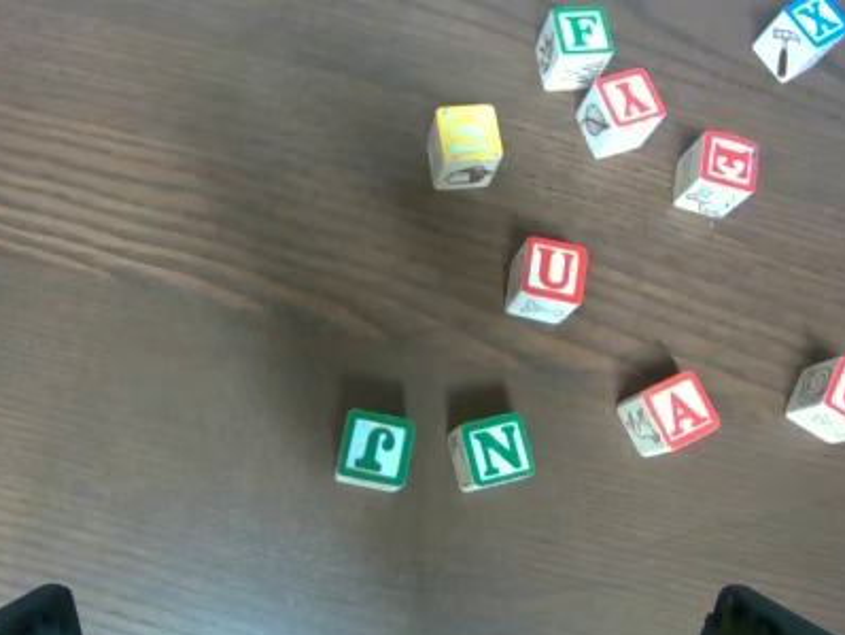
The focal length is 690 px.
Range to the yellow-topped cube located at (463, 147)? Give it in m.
Roughly 0.346 meters.
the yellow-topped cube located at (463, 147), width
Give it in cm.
Roughly 3.6 centimeters.
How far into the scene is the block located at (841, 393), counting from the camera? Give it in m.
Roughly 0.332 meters.
